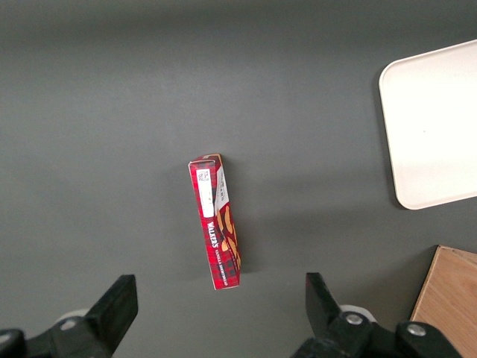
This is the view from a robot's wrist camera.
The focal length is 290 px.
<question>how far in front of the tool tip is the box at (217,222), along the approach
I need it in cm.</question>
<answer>28.7 cm</answer>
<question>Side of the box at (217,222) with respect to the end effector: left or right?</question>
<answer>Left</answer>
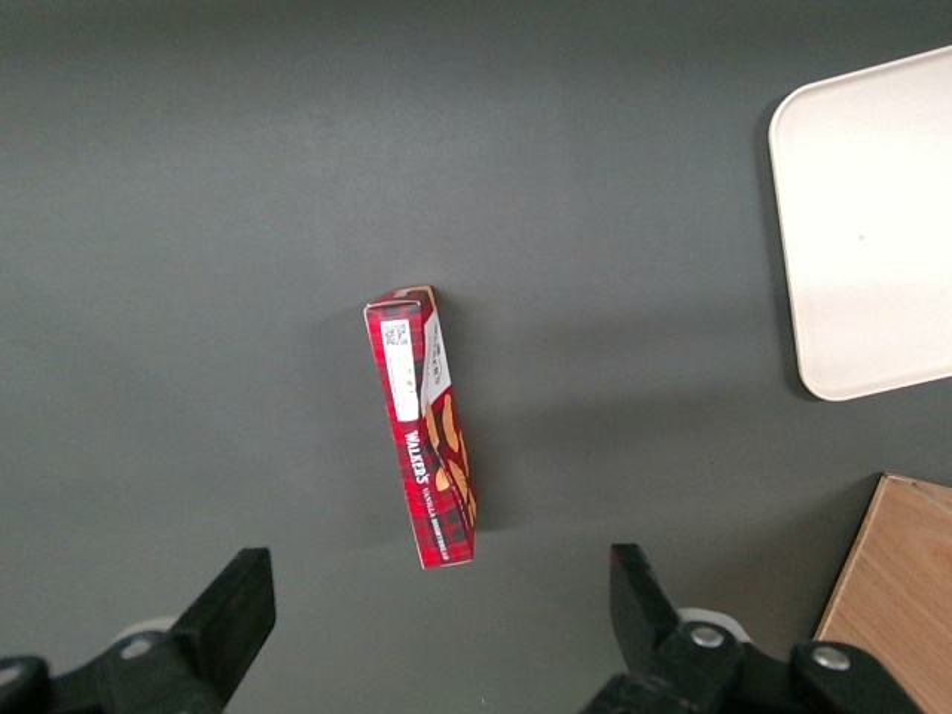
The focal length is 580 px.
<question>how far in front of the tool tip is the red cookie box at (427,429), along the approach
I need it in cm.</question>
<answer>27.6 cm</answer>
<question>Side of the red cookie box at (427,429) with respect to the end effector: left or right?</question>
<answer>Left</answer>
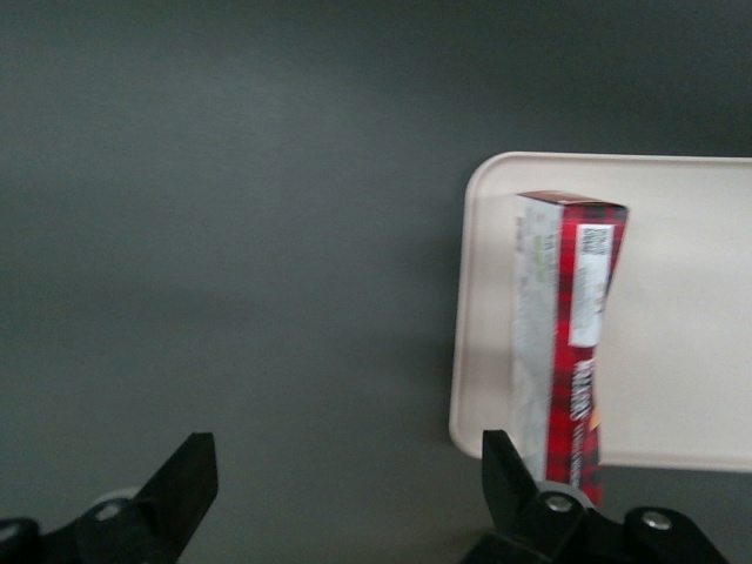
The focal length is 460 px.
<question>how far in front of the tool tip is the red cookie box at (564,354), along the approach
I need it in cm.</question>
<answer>12.3 cm</answer>
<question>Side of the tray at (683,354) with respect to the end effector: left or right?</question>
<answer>Right</answer>
